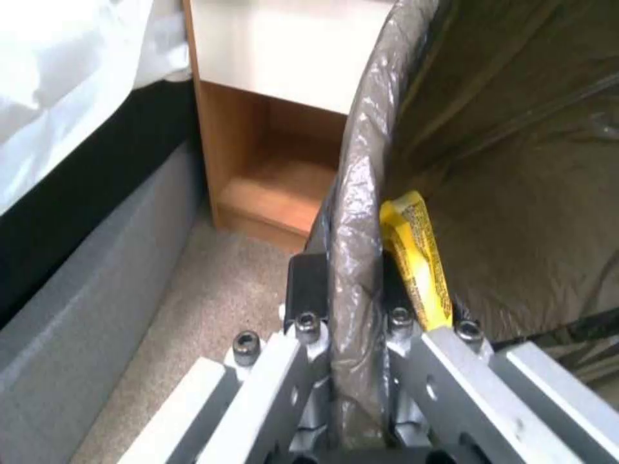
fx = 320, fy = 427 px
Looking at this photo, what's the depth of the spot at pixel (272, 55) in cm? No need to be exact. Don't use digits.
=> fifty-two centimetres
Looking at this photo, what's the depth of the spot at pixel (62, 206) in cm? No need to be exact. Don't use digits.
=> forty-two centimetres
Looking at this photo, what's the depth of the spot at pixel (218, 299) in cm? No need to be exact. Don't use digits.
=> sixty-five centimetres
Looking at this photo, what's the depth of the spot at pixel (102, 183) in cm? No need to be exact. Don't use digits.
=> forty-seven centimetres
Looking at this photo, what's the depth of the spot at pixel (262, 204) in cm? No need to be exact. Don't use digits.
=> seventy-three centimetres
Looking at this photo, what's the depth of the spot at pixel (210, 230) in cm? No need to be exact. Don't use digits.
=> seventy-seven centimetres
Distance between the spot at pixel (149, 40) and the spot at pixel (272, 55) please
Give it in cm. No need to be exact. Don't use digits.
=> nineteen centimetres
